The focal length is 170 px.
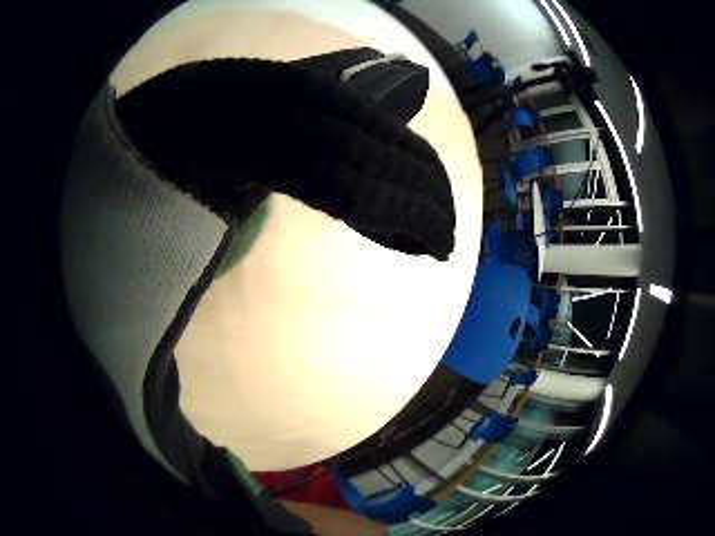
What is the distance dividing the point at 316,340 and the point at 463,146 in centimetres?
43.9

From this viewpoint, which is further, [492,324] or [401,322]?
[492,324]

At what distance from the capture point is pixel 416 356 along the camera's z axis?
0.812 feet

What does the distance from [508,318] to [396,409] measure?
0.52 m

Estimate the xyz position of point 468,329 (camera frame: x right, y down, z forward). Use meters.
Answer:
(0.390, 0.266, 0.532)

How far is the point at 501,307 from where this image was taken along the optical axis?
1.589 ft

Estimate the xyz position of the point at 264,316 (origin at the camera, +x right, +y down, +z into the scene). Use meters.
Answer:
(-0.083, 0.049, 0.126)

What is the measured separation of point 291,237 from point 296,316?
7.0cm

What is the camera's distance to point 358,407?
191 mm

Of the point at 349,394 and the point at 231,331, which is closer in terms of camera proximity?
the point at 231,331

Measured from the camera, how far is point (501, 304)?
486mm

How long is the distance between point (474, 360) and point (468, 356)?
0.03 m

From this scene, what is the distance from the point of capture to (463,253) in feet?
0.98

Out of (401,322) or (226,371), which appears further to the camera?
(401,322)

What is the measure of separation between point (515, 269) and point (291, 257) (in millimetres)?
733

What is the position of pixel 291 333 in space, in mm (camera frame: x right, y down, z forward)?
(-65, 70, 139)

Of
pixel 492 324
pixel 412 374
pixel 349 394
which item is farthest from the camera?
pixel 492 324

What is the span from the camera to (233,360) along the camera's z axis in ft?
0.35

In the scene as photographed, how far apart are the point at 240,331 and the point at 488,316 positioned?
2.287 ft

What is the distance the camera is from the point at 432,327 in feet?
0.85

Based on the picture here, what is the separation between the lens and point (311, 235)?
144 millimetres

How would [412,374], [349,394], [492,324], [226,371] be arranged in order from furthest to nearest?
[492,324], [412,374], [349,394], [226,371]

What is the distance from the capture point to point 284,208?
12.9 cm
